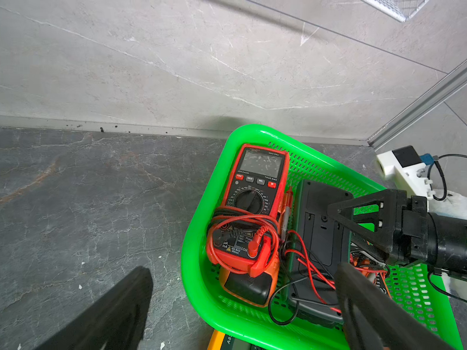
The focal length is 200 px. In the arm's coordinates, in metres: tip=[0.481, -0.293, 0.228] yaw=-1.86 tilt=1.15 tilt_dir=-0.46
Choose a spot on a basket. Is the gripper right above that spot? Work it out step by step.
Basket: at (240, 320)
Where the gripper would land: (199, 301)
Offset right in the image ≈ 0.041 m
Offset up in the image ≈ -0.013 m
Image right, in the arm's axes = (cos(yaw), sin(yaw)) = (cos(-1.86), sin(-1.86)) = (-0.285, -0.958)
Image up, in the arm's axes = (-sin(yaw), cos(yaw)) = (0.958, -0.285)
Move = offset right * image right + offset up * image up = 0.041 * (-0.285, -0.958) + (-0.013) * (0.958, -0.285) = (-0.024, -0.036) m
Goal = tip + move = (0.481, -0.293) + (-0.024, -0.036) = (0.457, -0.329) m
Length of the move = sqrt((-0.024)^2 + (-0.036)^2) = 0.043 m
Lined up (within 0.02 m)? 0.043 >= 0.02, so no
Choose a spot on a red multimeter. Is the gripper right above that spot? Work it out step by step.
Red multimeter: at (256, 185)
Where the gripper would land: (199, 301)
Offset right in the image ≈ 0.059 m
Offset up in the image ≈ 0.126 m
Image right, in the arm's axes = (cos(yaw), sin(yaw)) = (cos(-1.86), sin(-1.86)) = (-0.285, -0.958)
Image up, in the arm's axes = (-sin(yaw), cos(yaw)) = (0.958, -0.285)
Move = offset right * image right + offset up * image up = 0.059 * (-0.285, -0.958) + 0.126 * (0.958, -0.285) = (0.104, -0.092) m
Goal = tip + move = (0.481, -0.293) + (0.104, -0.092) = (0.585, -0.385) m
Length of the move = sqrt(0.104^2 + (-0.092)^2) = 0.139 m
Lined up (within 0.02 m)? 0.139 >= 0.02, so no
